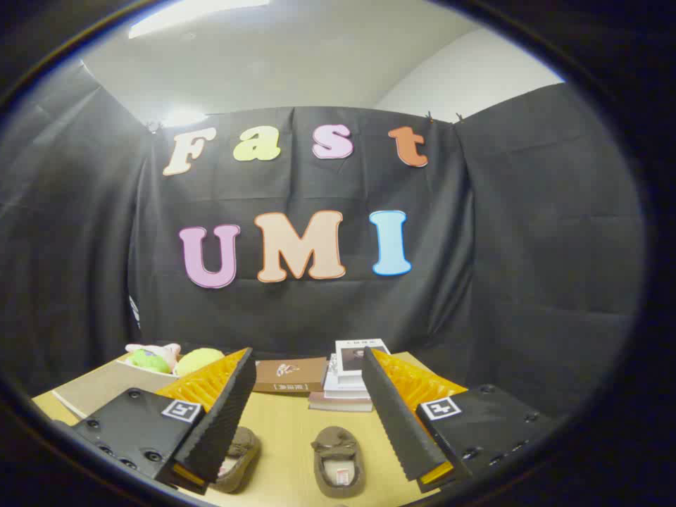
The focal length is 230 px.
Is the brown book near (289, 375) further away from the camera than point (187, 175)? Yes or no?
no
Need depth of the wooden table near (288, 429) from the camera. Use centimeters. Just the number.
37.4
Give the 3D distance separating the brown book near (289, 375) and the wooden table near (288, 429). Use centimeters. Just the number.
20.7
Could you estimate how far point (459, 309) is from the camera in centimeters? Just the number.
98.3
Give me the range from the camera to point (398, 117). Use centimeters. Just the number.
109.0
Compute the depth of point (401, 174) in camera coordinates. Use centimeters. Just the number.
105.7
Please tell me the depth of point (187, 234) as seen from the camera. Use centimeters. Just the number.
97.0
